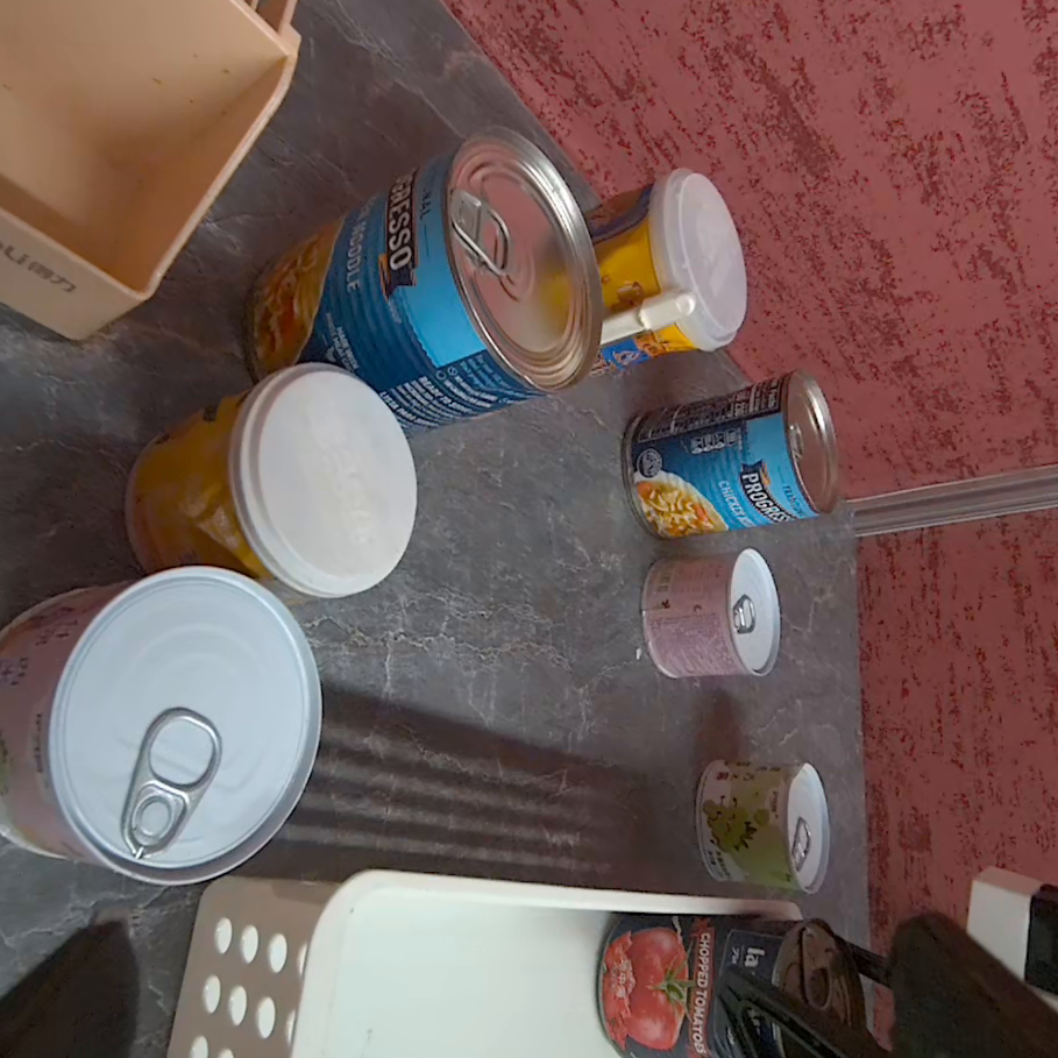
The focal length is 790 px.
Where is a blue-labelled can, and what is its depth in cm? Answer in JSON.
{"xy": [439, 292], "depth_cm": 24.6}
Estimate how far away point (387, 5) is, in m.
0.402
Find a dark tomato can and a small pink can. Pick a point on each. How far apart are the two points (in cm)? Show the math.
Dark tomato can: pixel (664, 957), depth ~ 39.2 cm
Small pink can: pixel (710, 597), depth ~ 48.5 cm
Offset across the image ~ 16.5 cm
Depth offset = 48.5 - 39.2 = 9.3 cm
Distance = sqrt(offset across the image**2 + depth offset**2) = sqrt(16.5**2 + 9.3**2) = 18.9 cm
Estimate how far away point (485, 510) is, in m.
0.406
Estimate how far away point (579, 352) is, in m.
0.293
